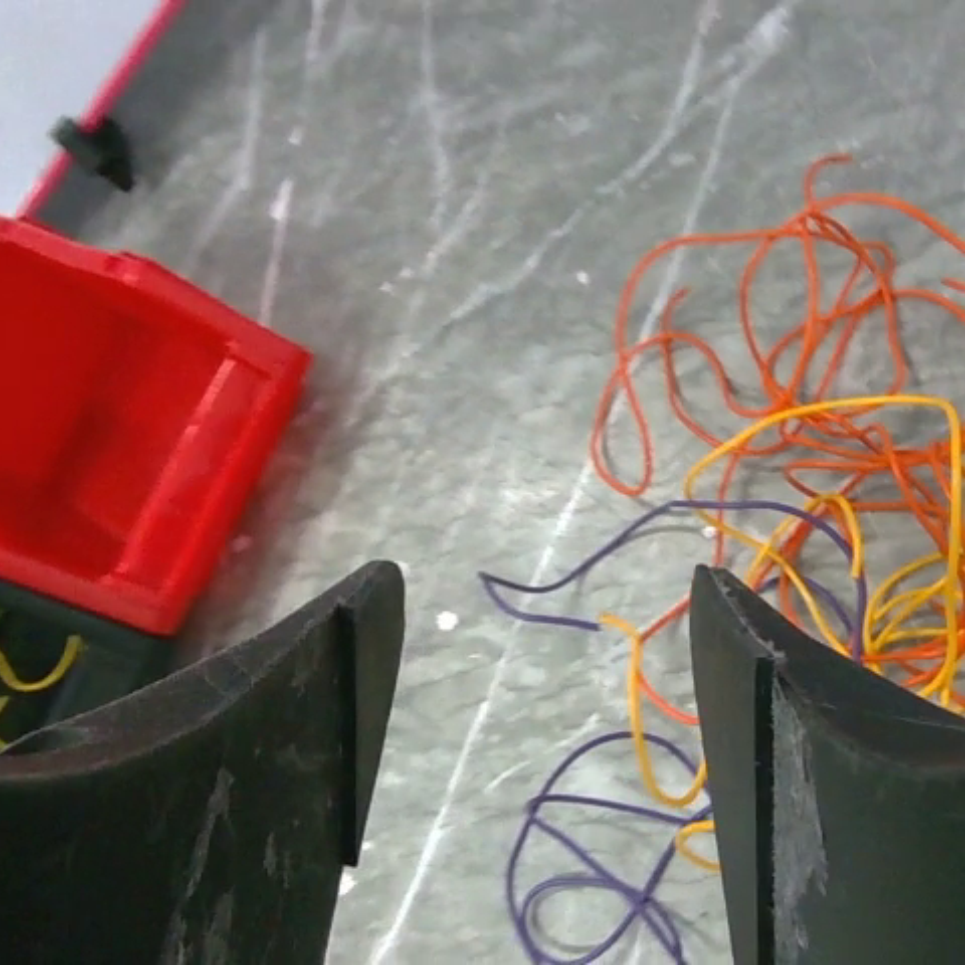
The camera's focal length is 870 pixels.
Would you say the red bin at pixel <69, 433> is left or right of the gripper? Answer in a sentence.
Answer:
Compared with the jaws, the red bin at pixel <69, 433> is off to the left.
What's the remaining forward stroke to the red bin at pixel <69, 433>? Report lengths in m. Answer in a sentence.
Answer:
In the gripper's forward direction, the gap from the tips to the red bin at pixel <69, 433> measures 0.21 m.
